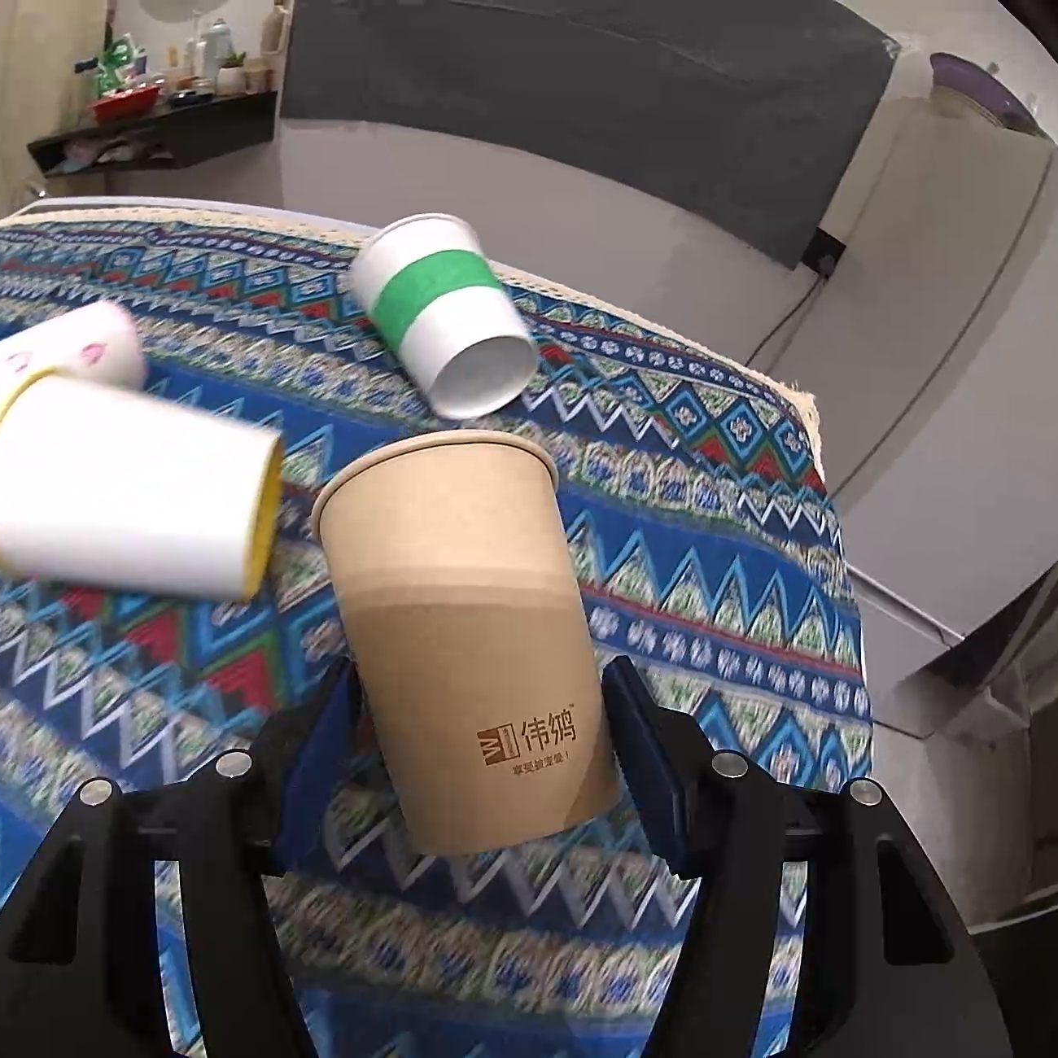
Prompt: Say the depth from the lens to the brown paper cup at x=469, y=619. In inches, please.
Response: about 3.8 in

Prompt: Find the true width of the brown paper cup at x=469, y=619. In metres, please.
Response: about 0.052 m

